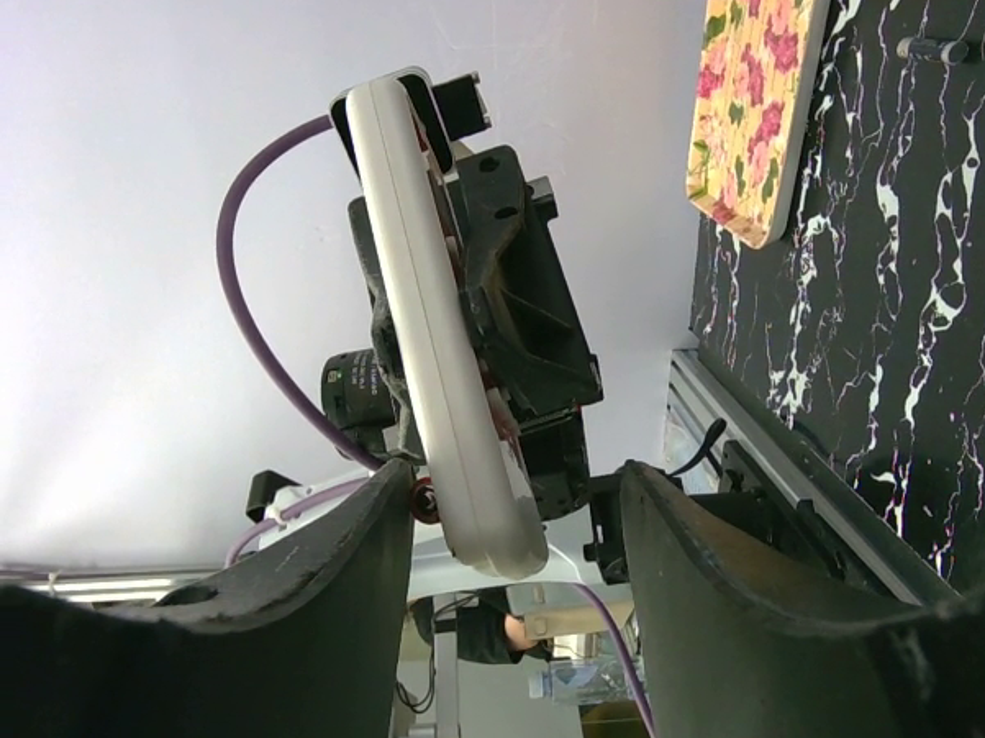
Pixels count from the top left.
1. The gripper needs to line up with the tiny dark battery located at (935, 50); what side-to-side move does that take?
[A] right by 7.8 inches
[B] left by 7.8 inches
A
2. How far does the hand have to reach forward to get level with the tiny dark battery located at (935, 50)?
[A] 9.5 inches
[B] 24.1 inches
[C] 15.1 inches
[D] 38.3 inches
A
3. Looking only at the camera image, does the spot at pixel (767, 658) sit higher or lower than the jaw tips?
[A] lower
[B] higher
A
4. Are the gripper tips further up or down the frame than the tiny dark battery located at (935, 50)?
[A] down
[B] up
A
